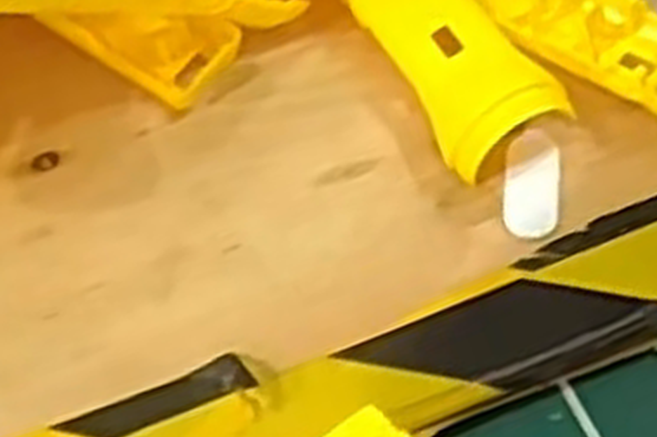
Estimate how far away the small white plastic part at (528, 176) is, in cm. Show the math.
Edge pixels: (534, 126), (531, 241)
Physical size ≈ 4.3 cm
Size in pixels = sqrt((534 - 531)^2 + (241 - 126)^2) = 115 px
Focal length ≈ 1310 px
Depth = focal length * physical size / size in pixels = 1310 * 4.3 / 115 = 49.0 cm
